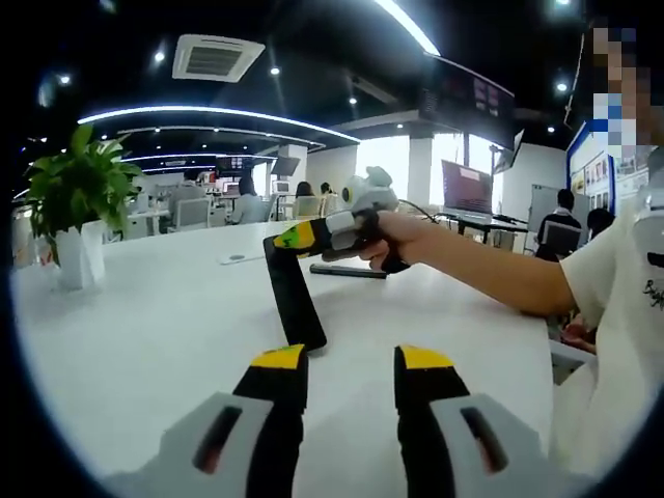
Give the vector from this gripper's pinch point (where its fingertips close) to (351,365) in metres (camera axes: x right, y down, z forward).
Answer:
(0.007, 0.054, 0.058)

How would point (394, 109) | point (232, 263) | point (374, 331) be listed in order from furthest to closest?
point (394, 109)
point (232, 263)
point (374, 331)

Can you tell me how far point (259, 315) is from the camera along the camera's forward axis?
25.3 cm

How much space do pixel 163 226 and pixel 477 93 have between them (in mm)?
3579

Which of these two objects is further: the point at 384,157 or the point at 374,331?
the point at 384,157

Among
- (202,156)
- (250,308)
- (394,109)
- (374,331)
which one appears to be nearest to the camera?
(374,331)

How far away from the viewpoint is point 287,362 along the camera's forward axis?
92 mm

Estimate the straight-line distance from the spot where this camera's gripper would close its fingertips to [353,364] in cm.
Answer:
8.0

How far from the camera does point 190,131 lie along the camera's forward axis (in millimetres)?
3803

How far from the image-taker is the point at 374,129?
4.67 m

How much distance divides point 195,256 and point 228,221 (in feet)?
8.80

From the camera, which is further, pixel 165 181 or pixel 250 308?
pixel 165 181

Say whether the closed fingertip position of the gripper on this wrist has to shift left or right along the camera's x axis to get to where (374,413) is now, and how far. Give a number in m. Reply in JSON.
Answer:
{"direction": "right", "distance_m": 0.023}

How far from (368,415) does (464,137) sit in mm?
1190

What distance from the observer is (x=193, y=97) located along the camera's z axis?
2.35 meters

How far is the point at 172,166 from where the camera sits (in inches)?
173.21

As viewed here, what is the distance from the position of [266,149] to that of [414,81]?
468.4 cm

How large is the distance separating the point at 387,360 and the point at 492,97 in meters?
1.25

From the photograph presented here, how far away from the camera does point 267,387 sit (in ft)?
0.24

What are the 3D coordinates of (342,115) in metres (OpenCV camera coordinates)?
(-0.084, -3.026, 4.164)

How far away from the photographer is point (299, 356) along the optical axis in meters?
0.10

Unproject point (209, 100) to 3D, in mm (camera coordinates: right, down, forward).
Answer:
(-2499, -2762, 2633)

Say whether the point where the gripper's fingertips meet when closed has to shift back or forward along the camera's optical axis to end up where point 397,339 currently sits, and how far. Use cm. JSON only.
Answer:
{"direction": "forward", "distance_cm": 9.9}

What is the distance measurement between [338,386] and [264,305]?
16.8cm

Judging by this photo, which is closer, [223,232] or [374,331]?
[374,331]

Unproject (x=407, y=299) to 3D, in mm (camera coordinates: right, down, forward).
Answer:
(93, 73, 324)

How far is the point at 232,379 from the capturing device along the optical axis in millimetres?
146
